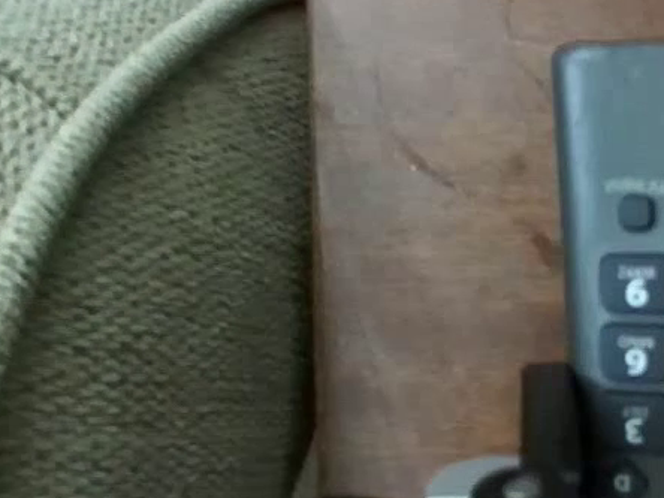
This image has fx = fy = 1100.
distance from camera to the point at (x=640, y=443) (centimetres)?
Roughly 14.8 cm.
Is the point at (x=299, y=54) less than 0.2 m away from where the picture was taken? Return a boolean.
False
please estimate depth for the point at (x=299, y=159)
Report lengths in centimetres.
Roughly 29.2 cm.
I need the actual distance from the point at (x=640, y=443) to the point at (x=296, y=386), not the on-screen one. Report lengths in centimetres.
Roughly 14.1 cm.
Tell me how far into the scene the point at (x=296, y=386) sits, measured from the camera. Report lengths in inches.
Roughly 11.0 in.
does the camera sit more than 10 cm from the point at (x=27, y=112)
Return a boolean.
True
